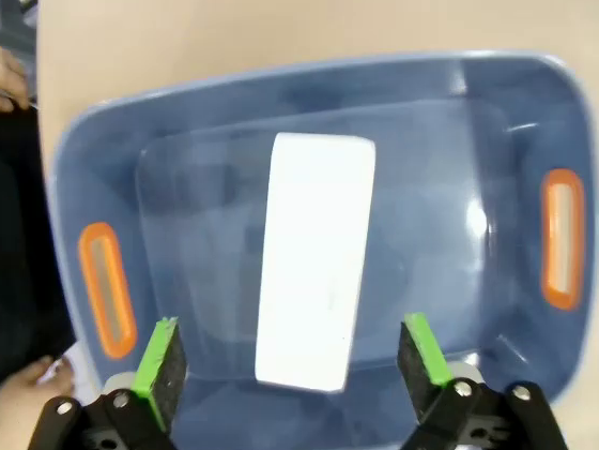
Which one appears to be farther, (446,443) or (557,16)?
(557,16)

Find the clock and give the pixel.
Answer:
[315,260]

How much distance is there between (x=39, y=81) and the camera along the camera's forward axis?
254mm

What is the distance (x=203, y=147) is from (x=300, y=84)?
100 mm

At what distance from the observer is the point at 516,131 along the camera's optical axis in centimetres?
22.7

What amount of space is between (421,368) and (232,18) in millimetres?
245

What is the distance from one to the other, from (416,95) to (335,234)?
112 millimetres

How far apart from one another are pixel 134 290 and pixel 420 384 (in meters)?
0.195

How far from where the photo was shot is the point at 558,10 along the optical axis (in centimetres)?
22.7

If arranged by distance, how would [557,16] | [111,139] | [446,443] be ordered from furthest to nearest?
[557,16] > [111,139] > [446,443]

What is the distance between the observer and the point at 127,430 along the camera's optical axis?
7.8 centimetres

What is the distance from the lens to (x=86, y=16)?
9.61 inches

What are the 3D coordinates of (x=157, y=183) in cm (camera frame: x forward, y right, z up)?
(25.5, -9.8, 2.8)

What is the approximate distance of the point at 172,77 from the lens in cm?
25.1

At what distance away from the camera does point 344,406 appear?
0.228 m

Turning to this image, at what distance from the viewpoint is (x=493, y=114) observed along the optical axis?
0.237 metres

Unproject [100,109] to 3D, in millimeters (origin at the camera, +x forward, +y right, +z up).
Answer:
(162, -95, 55)
